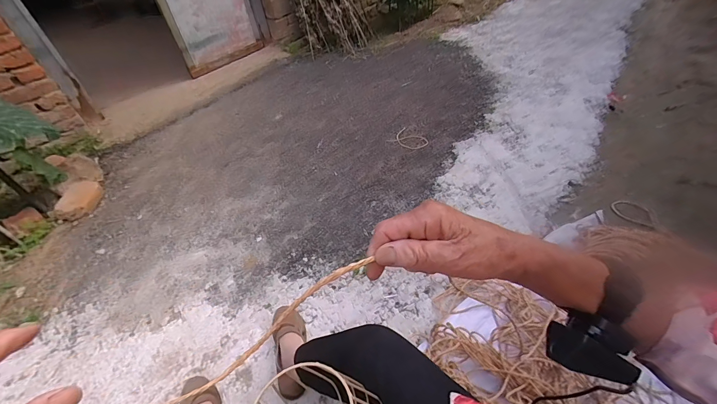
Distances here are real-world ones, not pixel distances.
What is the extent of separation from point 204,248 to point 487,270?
3.978ft

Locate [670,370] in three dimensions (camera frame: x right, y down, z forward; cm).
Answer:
(25.1, 13.5, 26.3)

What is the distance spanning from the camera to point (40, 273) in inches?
48.13

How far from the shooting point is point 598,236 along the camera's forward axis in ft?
3.415

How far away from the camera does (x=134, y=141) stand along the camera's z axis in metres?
1.893

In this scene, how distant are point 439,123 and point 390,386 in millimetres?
1576

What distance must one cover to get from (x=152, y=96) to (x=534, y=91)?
99.42 inches

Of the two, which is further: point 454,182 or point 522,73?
point 522,73

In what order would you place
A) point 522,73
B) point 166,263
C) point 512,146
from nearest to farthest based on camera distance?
1. point 166,263
2. point 512,146
3. point 522,73

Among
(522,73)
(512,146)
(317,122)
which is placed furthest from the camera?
(522,73)

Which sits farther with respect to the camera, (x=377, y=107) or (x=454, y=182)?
(x=377, y=107)

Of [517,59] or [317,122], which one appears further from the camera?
[517,59]

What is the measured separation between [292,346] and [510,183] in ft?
3.506

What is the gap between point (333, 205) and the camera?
1342 mm

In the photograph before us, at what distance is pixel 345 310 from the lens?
99.4cm

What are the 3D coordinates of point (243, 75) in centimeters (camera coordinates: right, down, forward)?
(-87.3, -95.9, 248.2)

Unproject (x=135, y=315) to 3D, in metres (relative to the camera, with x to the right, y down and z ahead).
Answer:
(-0.715, 0.363, 1.050)

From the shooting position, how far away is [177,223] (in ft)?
4.433

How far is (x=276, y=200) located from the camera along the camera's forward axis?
4.618 feet

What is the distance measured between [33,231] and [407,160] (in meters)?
1.611

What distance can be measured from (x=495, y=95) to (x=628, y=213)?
1063mm

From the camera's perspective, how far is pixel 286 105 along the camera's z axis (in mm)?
2055

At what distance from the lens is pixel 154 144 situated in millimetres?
1852
